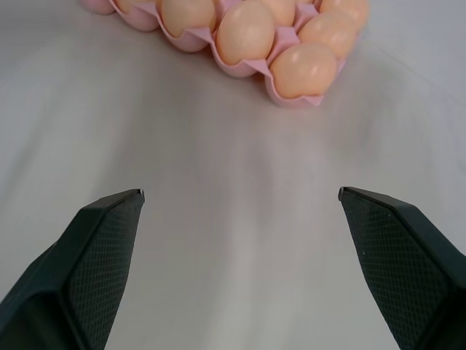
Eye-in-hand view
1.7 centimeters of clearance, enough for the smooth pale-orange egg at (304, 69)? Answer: nope
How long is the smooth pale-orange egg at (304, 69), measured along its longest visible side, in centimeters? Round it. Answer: around 5 centimeters
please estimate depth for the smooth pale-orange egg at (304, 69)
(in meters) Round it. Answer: around 0.19 meters
